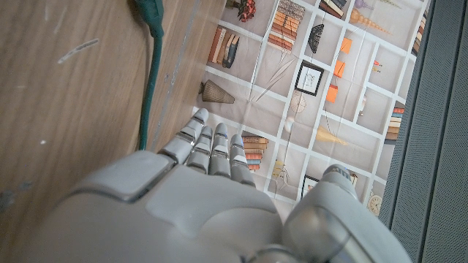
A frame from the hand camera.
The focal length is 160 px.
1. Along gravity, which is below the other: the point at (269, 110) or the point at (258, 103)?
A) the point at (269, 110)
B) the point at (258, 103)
B) the point at (258, 103)
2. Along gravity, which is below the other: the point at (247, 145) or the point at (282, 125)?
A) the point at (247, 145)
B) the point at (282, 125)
A) the point at (247, 145)
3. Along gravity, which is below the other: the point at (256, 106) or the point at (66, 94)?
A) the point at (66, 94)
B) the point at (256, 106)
A) the point at (66, 94)
